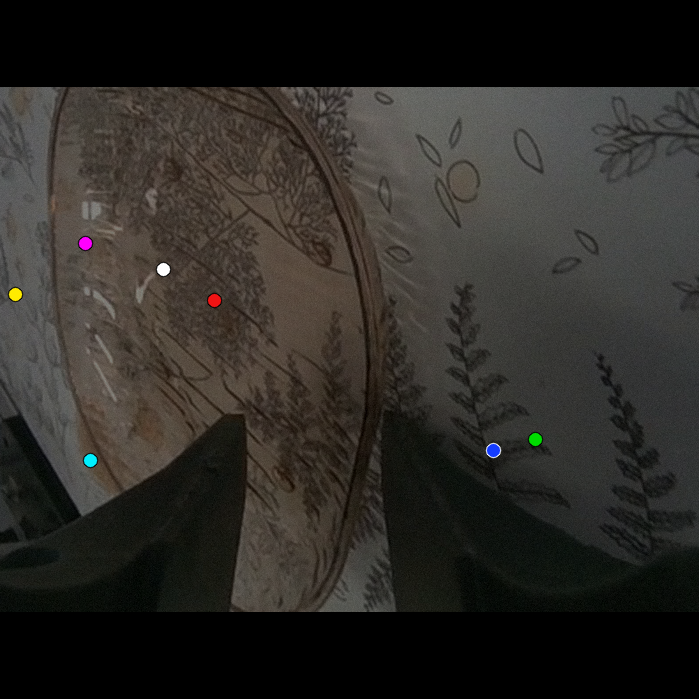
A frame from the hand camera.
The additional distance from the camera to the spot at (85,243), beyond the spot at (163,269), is 3.8 cm.
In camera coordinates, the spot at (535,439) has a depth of 12.8 cm.
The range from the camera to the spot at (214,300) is 19.5 cm.
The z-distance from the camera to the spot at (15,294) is 32.1 cm.
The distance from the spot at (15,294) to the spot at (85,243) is 9.6 cm.
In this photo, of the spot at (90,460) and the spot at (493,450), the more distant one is the spot at (90,460).
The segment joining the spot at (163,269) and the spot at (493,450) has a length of 12.2 cm.
